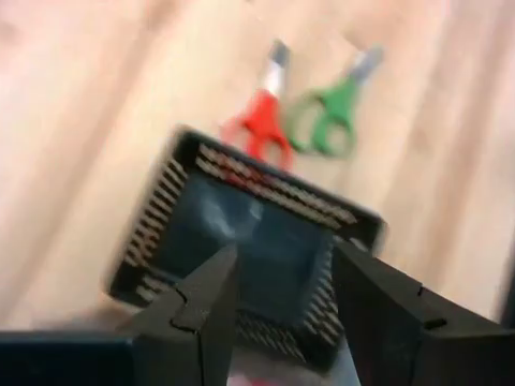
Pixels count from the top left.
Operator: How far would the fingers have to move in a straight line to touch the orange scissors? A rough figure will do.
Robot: Approximately 188 mm.
